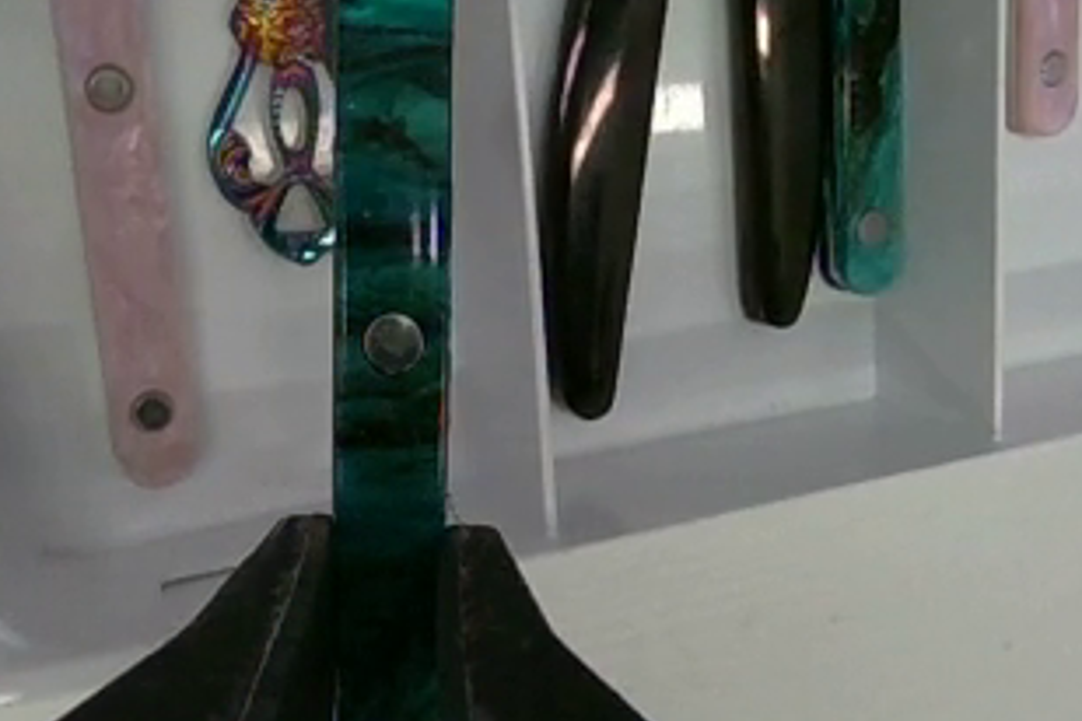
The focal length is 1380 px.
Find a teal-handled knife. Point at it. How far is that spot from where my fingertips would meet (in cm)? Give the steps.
Where the fingertips would meet: pixel (379, 552), depth ≈ 14.9 cm
Teal-handled knife: pixel (400, 103), depth ≈ 13.4 cm
Forward = object depth - fingertip depth = 13.4 - 14.9 = -1.5 cm
Right of the fingertips ≈ 0.3 cm
Down from the fingertips ≈ -4.6 cm
Distance = sqrt(forward^2 + right^2 + down^2) = sqrt((-1.5)^2 + 0.3^2 + (-4.6)^2) = 4.8 cm
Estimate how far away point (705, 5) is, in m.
0.219
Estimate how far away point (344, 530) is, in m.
0.137
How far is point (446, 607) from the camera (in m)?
0.116
